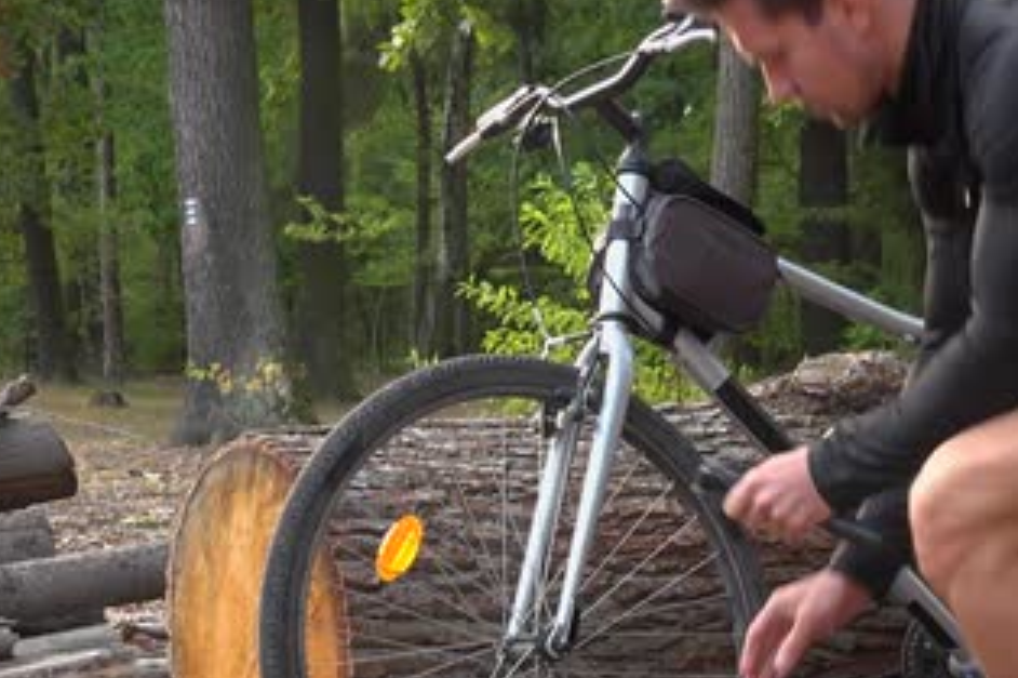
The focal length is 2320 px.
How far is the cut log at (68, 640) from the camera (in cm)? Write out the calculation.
Edges: (13, 652), (121, 632)
Actual size: about 29.7 cm
Size in the image = sqrt((121 - 13)^2 + (652 - 632)^2) = 110 px
Depth = focal length * actual size / size in the image = 2320 * 29.7 / 110 = 626.4 cm
